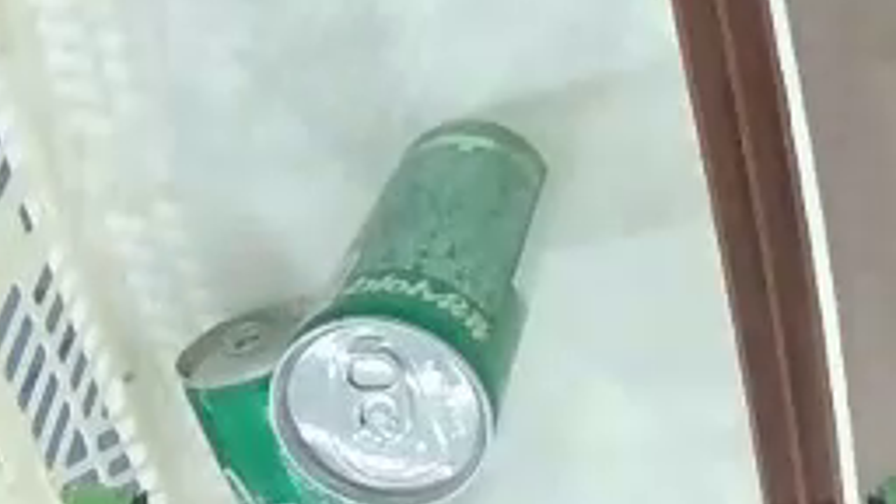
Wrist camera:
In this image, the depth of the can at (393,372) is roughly 27.9 centimeters.
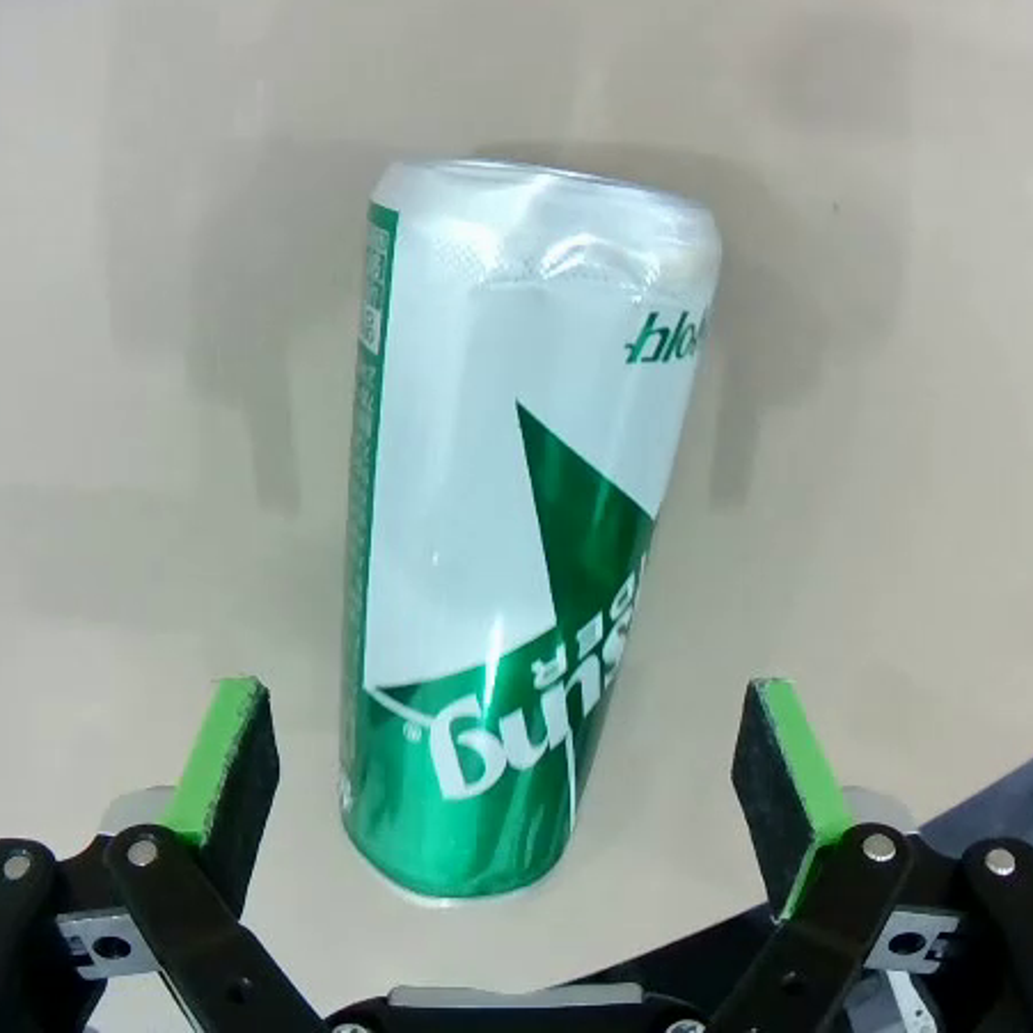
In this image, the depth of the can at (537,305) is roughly 10.4 centimeters.
